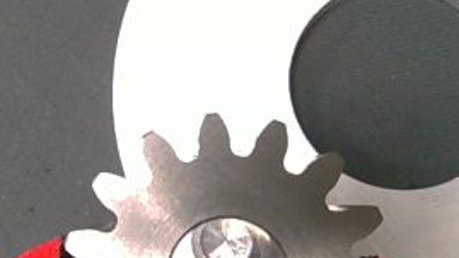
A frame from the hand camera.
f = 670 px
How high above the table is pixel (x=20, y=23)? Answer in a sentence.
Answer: Its height is 0.0 centimeters.
